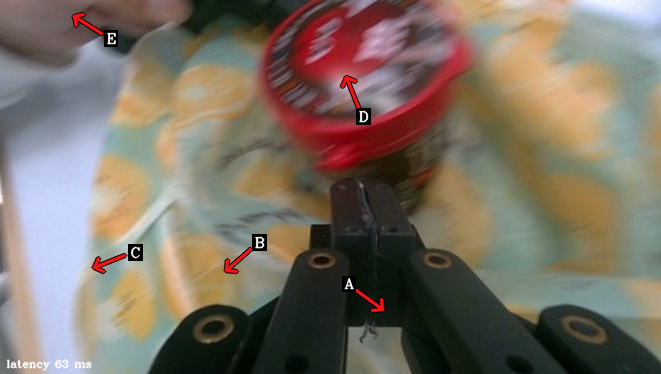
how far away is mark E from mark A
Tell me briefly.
Straight-line distance, mark A to mark E: 21.6 cm.

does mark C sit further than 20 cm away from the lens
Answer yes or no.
no

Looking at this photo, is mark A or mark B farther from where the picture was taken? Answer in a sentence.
Between mark A and mark B, the more distant from the lens is mark B.

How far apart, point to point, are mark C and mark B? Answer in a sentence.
Measured in 3D, the distance from mark C to mark B is 6.0 cm.

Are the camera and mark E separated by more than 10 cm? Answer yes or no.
yes

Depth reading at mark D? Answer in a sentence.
The camera sees mark D at a depth of 10.0 cm.

